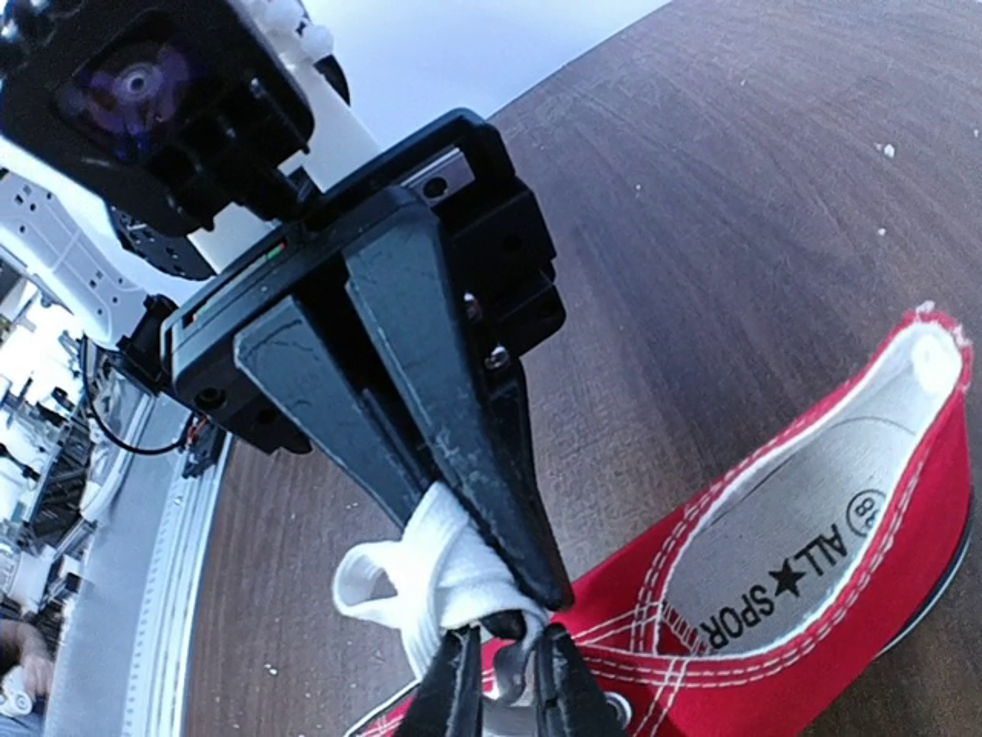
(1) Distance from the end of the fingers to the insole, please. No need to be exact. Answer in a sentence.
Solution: The distance from the fingertips to the insole is 8 centimetres.
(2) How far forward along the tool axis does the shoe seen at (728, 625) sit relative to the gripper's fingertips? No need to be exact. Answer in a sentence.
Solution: The fingertips would draw level with the shoe seen at (728, 625) after a forward move of 2 centimetres.
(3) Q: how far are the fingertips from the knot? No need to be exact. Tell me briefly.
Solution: Measured from the fingertips, the knot is 2 centimetres away.
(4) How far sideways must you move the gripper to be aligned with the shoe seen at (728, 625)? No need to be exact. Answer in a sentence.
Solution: Relative to the jaws, the side-to-side position of the shoe seen at (728, 625) is 6 centimetres right.
